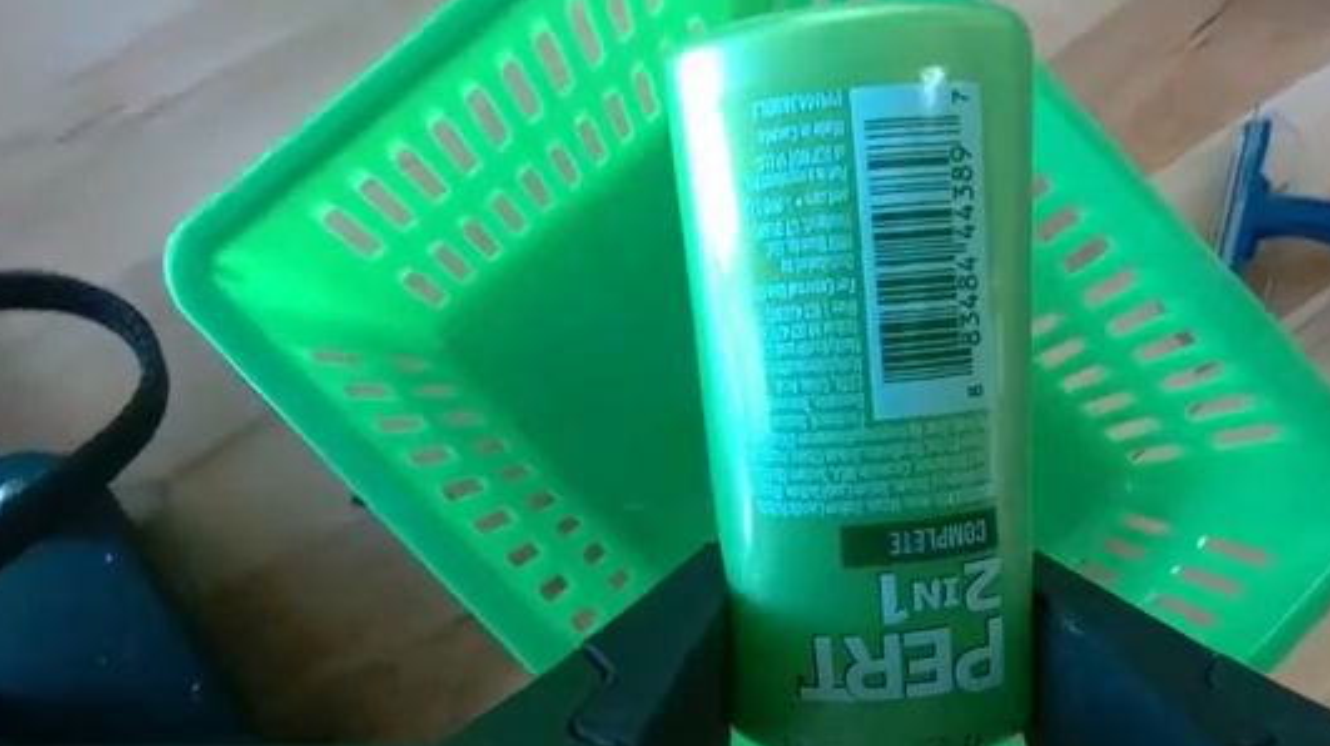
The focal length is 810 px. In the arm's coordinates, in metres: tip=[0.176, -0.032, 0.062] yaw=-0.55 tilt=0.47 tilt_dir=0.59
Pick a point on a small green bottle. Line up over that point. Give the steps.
Small green bottle: pixel (847, 103)
Where the gripper would land: (863, 591)
Error right in the image ≈ -0.013 m
Error up in the image ≈ 0.047 m
Image right, in the arm's axes = (cos(yaw), sin(yaw)) = (cos(-0.55), sin(-0.55)) = (0.853, -0.523)
Image up, in the arm's axes = (-sin(yaw), cos(yaw)) = (0.523, 0.853)
Move = error right · image right + error up · image up = -0.013 · (0.853, -0.523) + 0.047 · (0.523, 0.853) = (0.013, 0.047) m
New position = tip + move = (0.176, -0.032) + (0.013, 0.047) = (0.189, 0.015) m
Distance to move = √(0.013² + 0.047²) = 0.049 m
Lined up already (within 0.02 m)? 0.049 ≥ 0.02, so no
